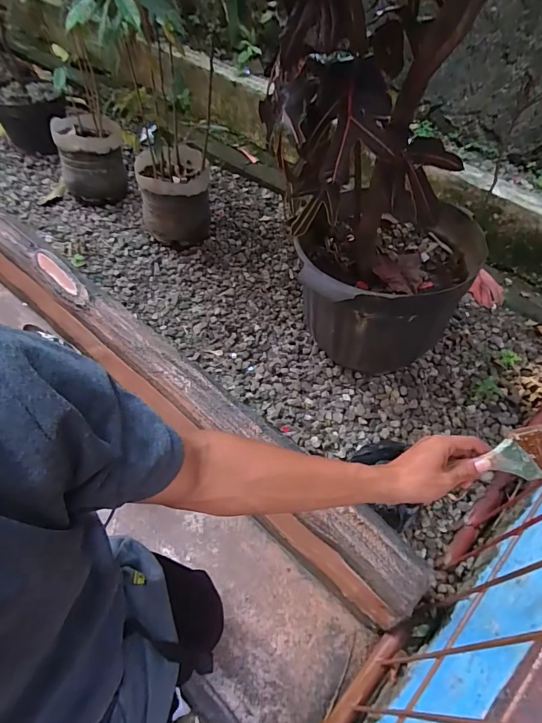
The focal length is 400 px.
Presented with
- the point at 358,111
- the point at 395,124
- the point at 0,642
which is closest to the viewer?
the point at 0,642

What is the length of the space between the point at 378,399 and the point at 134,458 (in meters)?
0.88

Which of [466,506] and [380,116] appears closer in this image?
[380,116]

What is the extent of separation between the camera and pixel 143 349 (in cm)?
105.5

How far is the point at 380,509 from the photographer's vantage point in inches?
35.38

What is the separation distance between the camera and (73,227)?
5.108ft

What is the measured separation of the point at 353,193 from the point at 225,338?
55.4cm

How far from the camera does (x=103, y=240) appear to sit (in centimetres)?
151.4

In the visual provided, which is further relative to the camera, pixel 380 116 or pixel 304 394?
pixel 304 394

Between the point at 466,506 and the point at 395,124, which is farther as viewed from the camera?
the point at 466,506

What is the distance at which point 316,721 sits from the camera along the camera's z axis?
35.11 inches

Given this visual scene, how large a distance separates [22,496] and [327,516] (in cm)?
69.3

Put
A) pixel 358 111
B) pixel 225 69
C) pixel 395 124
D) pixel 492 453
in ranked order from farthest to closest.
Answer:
pixel 225 69 > pixel 395 124 > pixel 358 111 > pixel 492 453

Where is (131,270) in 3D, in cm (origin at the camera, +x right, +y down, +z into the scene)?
(-49.7, -32.4, 144.4)

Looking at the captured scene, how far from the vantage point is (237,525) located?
1.14 m

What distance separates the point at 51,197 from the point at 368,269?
1393 mm

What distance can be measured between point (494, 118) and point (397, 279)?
3.268 feet

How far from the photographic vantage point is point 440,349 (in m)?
1.22

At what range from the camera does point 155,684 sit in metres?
0.46

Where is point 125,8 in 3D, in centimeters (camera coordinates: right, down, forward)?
(-25.8, -62.7, 71.6)

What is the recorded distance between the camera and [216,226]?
160.8 centimetres

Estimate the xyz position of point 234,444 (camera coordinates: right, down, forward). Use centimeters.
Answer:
(-4.1, 9.1, 44.9)

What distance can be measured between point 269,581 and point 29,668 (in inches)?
35.78
